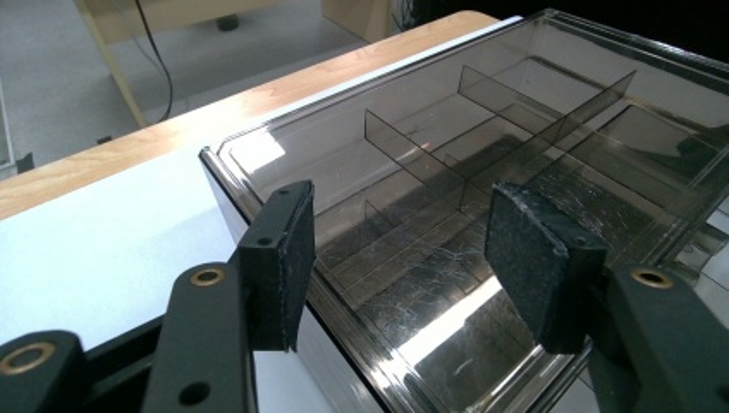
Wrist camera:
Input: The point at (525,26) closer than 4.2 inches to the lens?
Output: No
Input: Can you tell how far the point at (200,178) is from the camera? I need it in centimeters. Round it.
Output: The depth is 28 centimeters.
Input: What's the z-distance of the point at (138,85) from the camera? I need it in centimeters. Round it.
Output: I'd say 164 centimeters.
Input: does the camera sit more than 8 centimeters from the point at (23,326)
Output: Yes
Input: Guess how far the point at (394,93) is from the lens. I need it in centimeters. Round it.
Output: It's roughly 19 centimeters from the lens.
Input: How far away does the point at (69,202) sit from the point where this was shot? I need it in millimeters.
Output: It's 262 millimeters away.
